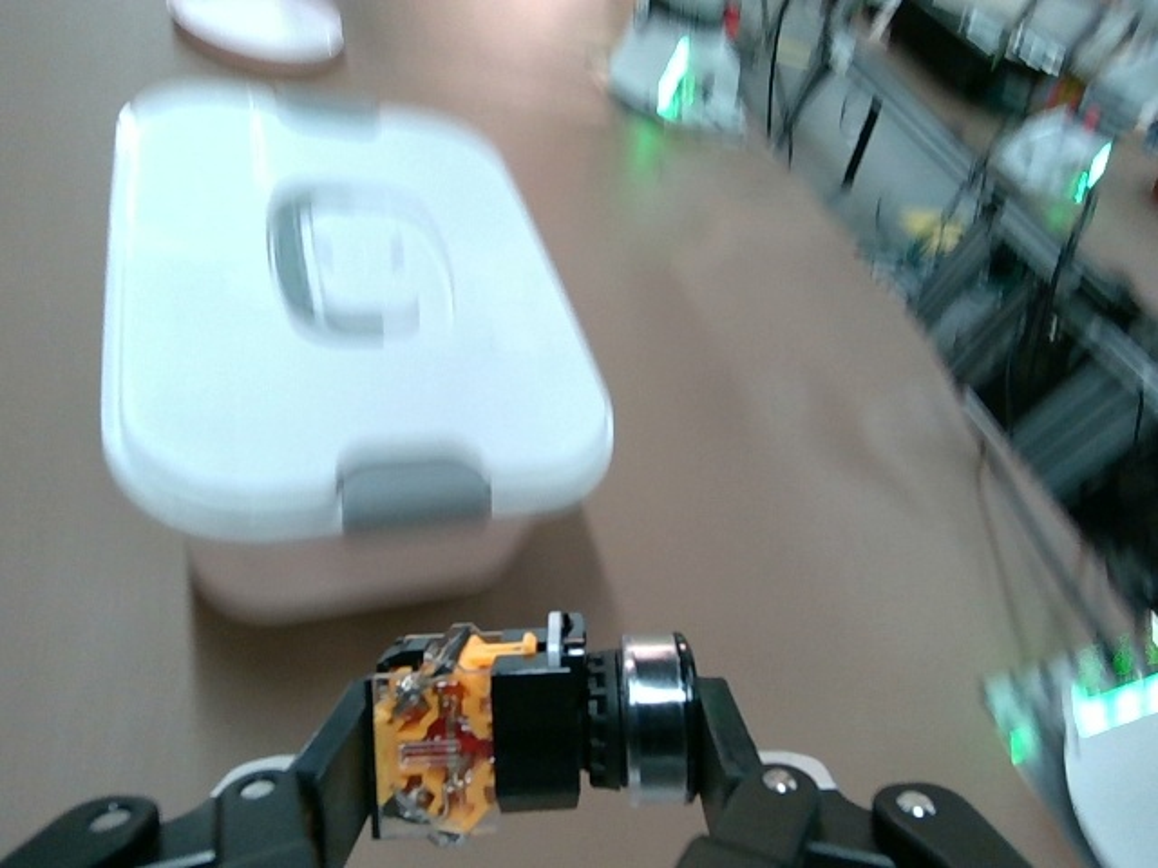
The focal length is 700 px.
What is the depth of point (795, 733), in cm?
46.5
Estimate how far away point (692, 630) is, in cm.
49.0
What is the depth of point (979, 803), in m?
0.475
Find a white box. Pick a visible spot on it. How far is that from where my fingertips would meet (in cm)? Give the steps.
Where the fingertips would meet: at (540, 706), depth: about 16.4 cm
White box: at (348, 348), depth: about 34.1 cm
Forward = object depth - fingertip depth = 34.1 - 16.4 = 17.7 cm
Right of the fingertips: about -10.5 cm
Down from the fingertips: about -10.8 cm
Distance = sqrt(forward^2 + right^2 + down^2) = sqrt(17.7^2 + (-10.5)^2 + (-10.8)^2) = 23.2 cm
